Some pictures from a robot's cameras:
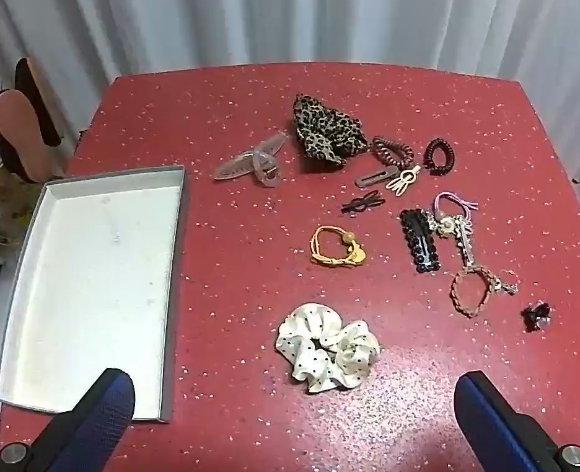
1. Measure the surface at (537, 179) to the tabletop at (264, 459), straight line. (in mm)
approx. 506 millimetres
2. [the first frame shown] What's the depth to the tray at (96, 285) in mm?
approx. 395 millimetres
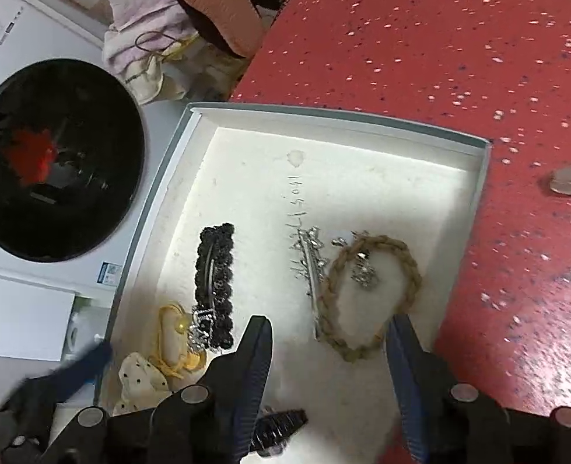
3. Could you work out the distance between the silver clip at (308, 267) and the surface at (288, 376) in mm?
approx. 62 millimetres
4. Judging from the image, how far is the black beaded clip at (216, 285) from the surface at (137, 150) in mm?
approx. 785 millimetres
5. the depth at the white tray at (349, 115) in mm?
approx. 173 millimetres
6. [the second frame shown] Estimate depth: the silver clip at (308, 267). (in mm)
approx. 194 millimetres
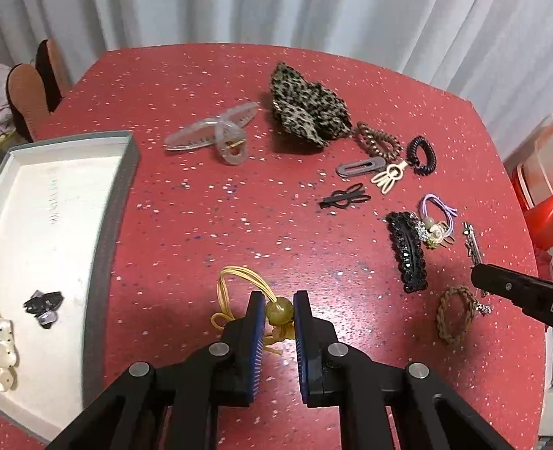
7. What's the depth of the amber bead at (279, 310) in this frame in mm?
approx. 115 millimetres
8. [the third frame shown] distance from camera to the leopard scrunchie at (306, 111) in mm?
approx. 251 millimetres
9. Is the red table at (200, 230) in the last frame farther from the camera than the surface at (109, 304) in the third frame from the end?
no
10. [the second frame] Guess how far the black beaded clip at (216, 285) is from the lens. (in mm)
approx. 223 millimetres
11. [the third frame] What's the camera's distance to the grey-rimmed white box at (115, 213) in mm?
approx. 195 millimetres
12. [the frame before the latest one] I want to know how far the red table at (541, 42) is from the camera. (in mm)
approx. 155 millimetres
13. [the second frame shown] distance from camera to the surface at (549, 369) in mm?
approx. 122 millimetres
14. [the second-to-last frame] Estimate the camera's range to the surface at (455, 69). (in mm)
approx. 184 millimetres
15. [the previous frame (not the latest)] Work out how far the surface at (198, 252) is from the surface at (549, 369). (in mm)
approx. 219 millimetres
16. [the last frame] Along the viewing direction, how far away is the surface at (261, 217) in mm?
approx. 225 millimetres
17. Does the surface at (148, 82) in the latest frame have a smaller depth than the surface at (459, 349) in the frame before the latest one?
no
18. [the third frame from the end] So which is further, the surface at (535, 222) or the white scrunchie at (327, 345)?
the surface at (535, 222)
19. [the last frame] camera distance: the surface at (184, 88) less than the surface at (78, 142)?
no
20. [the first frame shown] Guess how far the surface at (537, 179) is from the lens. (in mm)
approx. 469 millimetres
